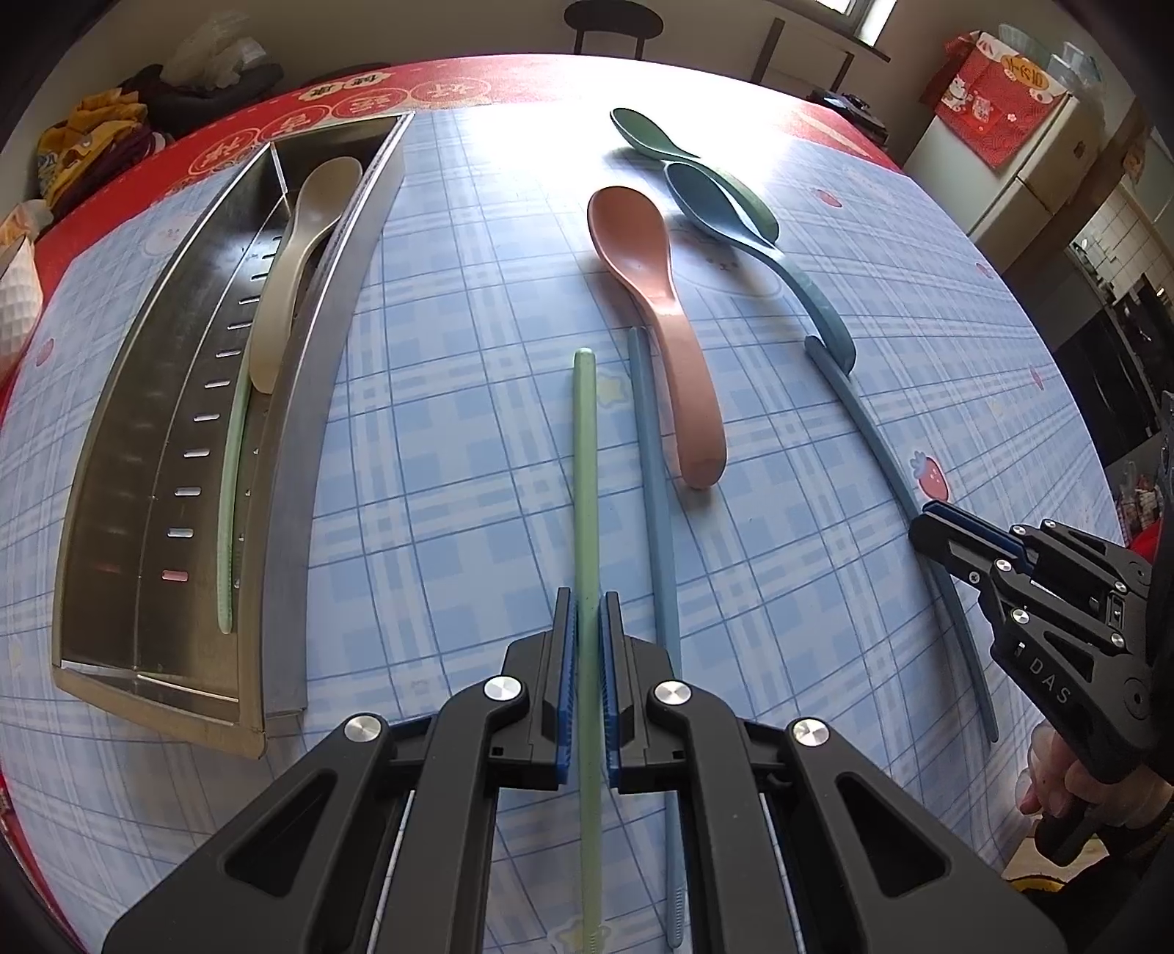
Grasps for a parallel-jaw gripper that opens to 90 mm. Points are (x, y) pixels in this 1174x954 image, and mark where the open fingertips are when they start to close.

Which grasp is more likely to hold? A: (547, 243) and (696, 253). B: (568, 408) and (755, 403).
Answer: A

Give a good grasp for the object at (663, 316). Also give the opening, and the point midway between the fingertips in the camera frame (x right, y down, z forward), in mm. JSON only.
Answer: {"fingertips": [[597, 313], [697, 321]], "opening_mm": 43, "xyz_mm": [26, -69, 172]}

